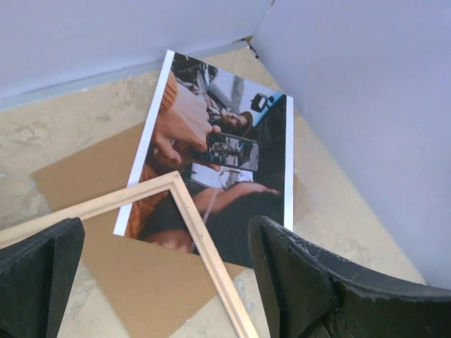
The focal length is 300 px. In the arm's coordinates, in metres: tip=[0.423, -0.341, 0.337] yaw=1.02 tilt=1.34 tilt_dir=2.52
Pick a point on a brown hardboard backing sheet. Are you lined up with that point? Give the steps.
Brown hardboard backing sheet: at (153, 279)
Where the gripper would land, going straight down: (114, 296)
Error right in the image: about 0.054 m
Error up in the image: about 0.024 m
Image right, in the arm's axes = (cos(yaw), sin(yaw)) = (cos(1.02), sin(1.02)) = (0.523, 0.852)
Image up, in the arm's axes = (-sin(yaw), cos(yaw)) = (-0.852, 0.523)
Move = error right * image right + error up * image up = 0.054 * (0.523, 0.852) + 0.024 * (-0.852, 0.523) = (0.008, 0.059) m
Target = tip + move = (0.423, -0.341) + (0.008, 0.059) = (0.431, -0.282) m
Distance to move = sqrt(0.008^2 + 0.059^2) = 0.060 m
Lined up (within 0.02 m)? 0.060 >= 0.02, so no
